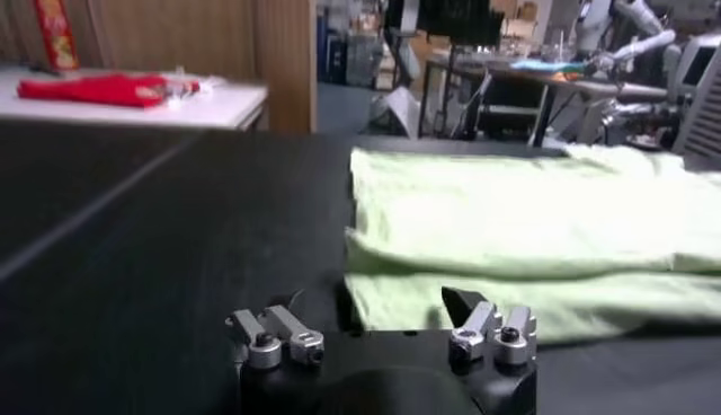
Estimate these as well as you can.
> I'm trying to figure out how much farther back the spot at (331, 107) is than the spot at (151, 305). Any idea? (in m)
4.32m
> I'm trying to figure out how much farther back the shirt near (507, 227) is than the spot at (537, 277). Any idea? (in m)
0.07m
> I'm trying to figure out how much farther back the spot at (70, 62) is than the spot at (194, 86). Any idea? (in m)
0.19m
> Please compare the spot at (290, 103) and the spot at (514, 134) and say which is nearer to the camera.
the spot at (290, 103)
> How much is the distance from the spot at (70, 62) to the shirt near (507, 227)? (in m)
1.25m
